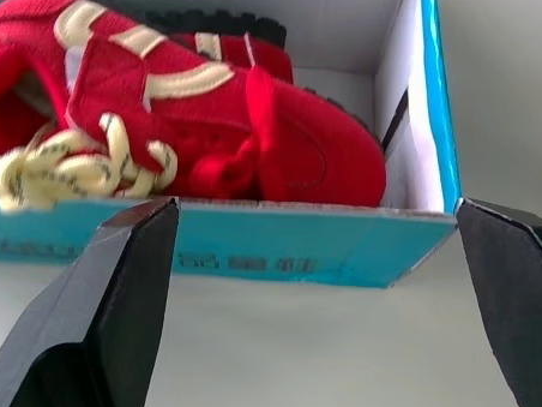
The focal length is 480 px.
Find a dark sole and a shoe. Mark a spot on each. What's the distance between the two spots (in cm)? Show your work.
Dark sole: at (172, 22), depth: about 22.3 cm
Shoe: at (155, 118), depth: about 16.0 cm
Gap across the image: about 5.6 cm
Depth gap = 22.3 - 16.0 = 6.3 cm
Total distance = sqrt(gap across the image^2 + depth gap^2) = sqrt(5.6^2 + 6.3^2) = 8.4 cm
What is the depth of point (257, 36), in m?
0.218
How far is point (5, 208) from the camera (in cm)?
14.0
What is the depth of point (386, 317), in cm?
19.5
